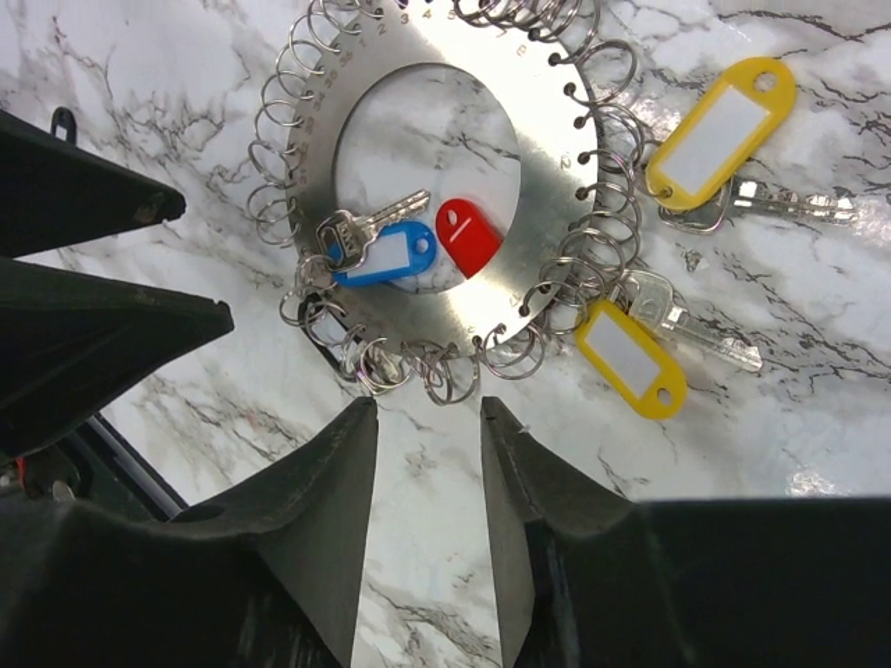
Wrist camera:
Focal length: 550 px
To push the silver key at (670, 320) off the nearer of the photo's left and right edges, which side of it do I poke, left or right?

Left

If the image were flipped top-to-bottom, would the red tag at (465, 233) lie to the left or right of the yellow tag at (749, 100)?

Left

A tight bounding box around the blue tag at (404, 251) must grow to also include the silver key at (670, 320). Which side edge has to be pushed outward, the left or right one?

Right

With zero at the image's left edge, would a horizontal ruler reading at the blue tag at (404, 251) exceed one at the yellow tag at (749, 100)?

No

